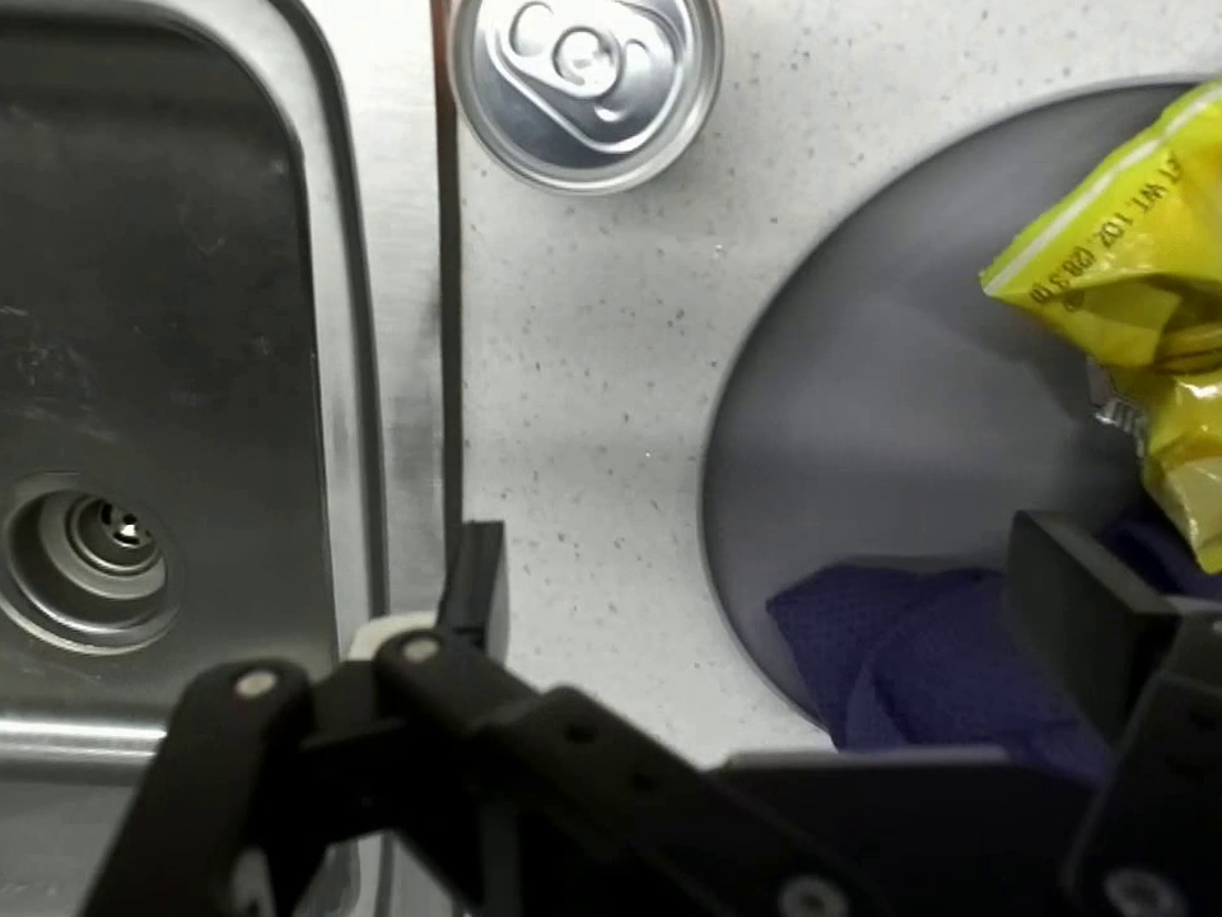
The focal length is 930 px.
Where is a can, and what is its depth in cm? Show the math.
Position in the image: (582, 74)
Opposite edges: (456, 97), (713, 97)
Size in the image = 713 - 456 = 257 px
Actual size ~ 5.2 cm
Depth = focal length * actual size / size in the image = 930 * 5.2 / 257 = 18.8 cm
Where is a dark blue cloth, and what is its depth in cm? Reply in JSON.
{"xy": [922, 676], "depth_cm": 30.1}
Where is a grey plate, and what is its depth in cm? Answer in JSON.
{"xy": [905, 428], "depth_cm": 32.6}
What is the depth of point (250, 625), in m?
0.527
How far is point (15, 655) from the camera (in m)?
0.539
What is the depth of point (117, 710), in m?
0.543
